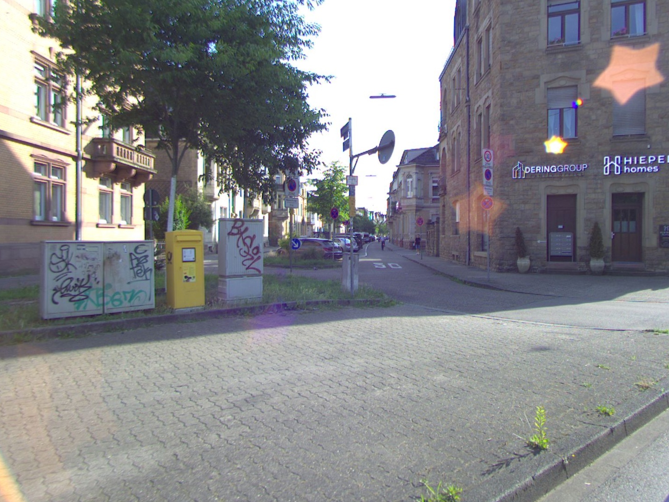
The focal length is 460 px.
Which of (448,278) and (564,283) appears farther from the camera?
(448,278)

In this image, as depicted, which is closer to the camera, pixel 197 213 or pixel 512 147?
pixel 512 147

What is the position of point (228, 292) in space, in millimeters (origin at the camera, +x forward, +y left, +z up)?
(8056, 1837, -700)

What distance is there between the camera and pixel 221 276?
26.7 feet

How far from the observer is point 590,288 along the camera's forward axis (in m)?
13.8

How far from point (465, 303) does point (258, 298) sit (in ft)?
15.3

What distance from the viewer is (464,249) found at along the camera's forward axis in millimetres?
24495

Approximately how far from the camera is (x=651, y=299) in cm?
1165

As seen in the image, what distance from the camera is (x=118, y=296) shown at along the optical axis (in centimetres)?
678

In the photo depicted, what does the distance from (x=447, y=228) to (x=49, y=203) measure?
21.4 meters

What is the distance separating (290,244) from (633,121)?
611 inches

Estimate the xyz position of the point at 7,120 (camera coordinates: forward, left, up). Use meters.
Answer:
(15.97, 11.33, 4.35)

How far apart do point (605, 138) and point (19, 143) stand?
70.9 ft

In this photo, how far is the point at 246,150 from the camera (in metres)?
12.0

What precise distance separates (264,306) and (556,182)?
14589mm

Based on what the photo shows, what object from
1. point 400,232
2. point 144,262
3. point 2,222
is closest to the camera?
point 144,262

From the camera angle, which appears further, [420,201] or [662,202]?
[420,201]

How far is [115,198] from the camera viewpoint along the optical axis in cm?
2290

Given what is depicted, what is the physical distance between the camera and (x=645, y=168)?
662 inches

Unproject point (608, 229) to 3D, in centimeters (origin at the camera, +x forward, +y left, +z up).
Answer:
(1738, -1037, 79)

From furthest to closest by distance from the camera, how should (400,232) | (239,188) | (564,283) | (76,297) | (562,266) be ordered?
(400,232), (562,266), (564,283), (239,188), (76,297)

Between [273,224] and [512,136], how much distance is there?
53.8m

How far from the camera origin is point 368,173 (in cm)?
5478
